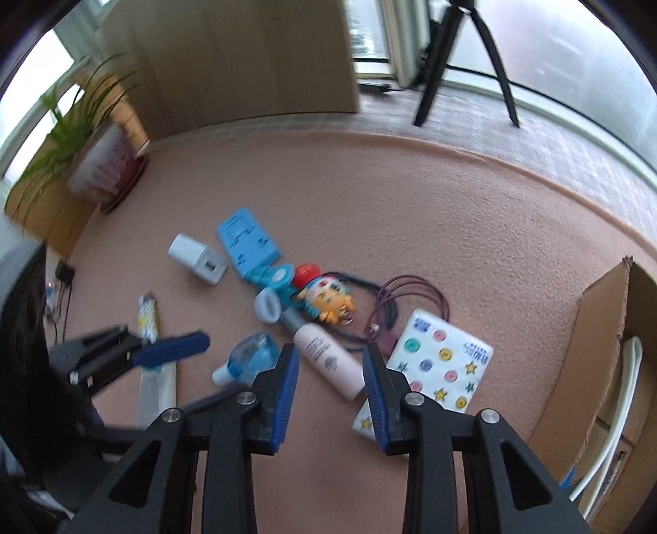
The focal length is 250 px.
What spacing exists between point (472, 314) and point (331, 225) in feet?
0.418

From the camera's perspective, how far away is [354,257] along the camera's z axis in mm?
186

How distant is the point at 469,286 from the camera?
0.517 ft

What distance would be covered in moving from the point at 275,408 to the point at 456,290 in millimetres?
141

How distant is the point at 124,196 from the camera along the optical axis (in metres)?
0.343

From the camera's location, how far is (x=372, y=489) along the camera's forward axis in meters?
0.122

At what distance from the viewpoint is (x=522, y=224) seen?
162mm

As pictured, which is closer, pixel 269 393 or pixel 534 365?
pixel 269 393

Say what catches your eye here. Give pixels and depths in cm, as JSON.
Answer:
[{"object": "pink tube", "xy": [329, 360], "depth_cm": 14.4}]

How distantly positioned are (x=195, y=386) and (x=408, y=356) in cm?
16.8

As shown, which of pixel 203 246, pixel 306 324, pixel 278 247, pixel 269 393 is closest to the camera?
pixel 269 393

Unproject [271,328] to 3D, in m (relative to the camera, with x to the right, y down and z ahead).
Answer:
(-0.043, 0.033, 0.181)

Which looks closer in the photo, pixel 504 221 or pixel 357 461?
pixel 357 461

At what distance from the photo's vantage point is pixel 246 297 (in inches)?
7.68

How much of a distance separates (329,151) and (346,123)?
0.059 meters

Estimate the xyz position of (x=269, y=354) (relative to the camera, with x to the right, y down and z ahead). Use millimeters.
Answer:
(-39, 46, 159)

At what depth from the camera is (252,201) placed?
235mm

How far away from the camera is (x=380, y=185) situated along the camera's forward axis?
0.676ft
